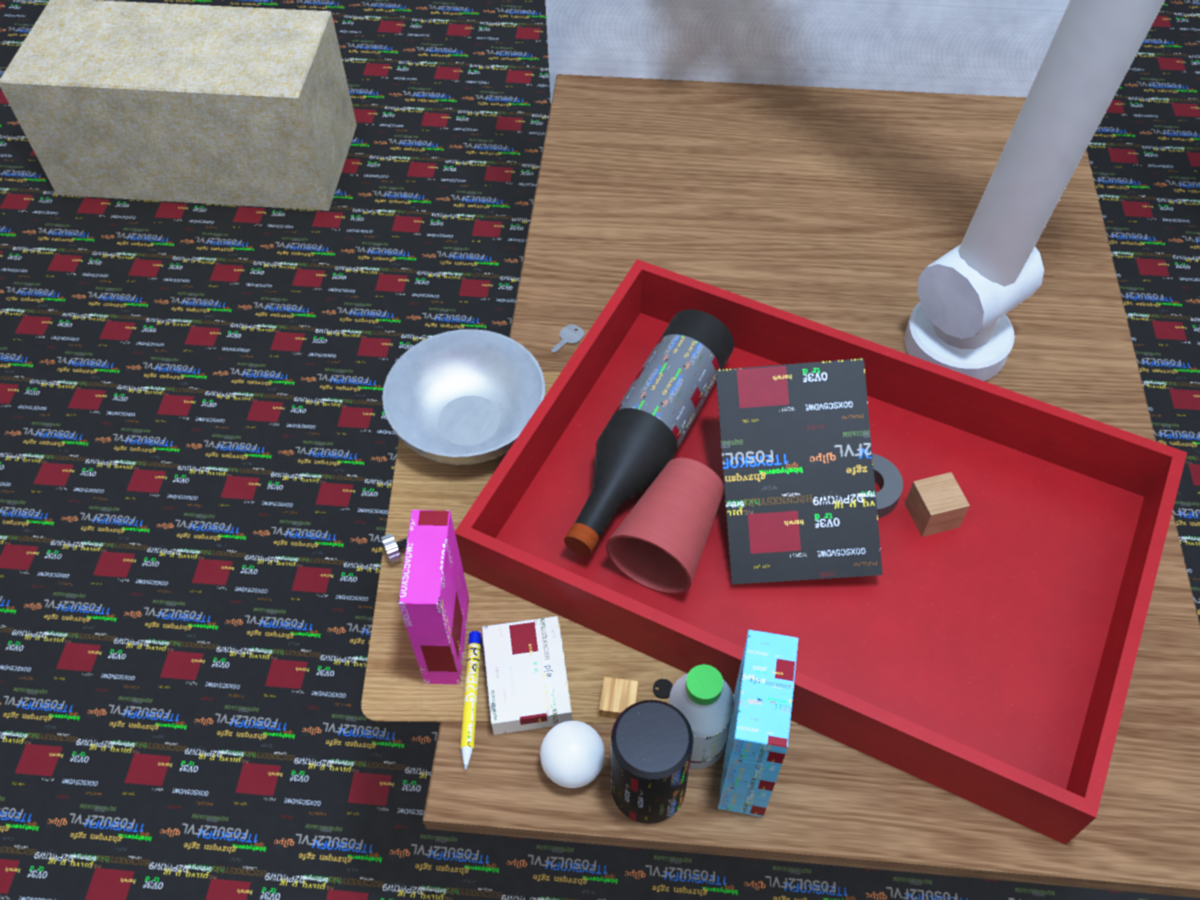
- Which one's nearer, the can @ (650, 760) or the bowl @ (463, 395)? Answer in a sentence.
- The can sits closer.
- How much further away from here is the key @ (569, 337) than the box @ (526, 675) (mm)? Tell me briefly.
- Around 270 mm, I think.
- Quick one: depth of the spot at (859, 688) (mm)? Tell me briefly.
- Depth: 1051 mm.
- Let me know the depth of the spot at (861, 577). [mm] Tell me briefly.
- About 1118 mm from the camera.
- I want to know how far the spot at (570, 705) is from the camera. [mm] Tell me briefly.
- About 1017 mm from the camera.
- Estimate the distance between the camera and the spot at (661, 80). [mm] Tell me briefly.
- Roughly 1580 mm from the viewpoint.
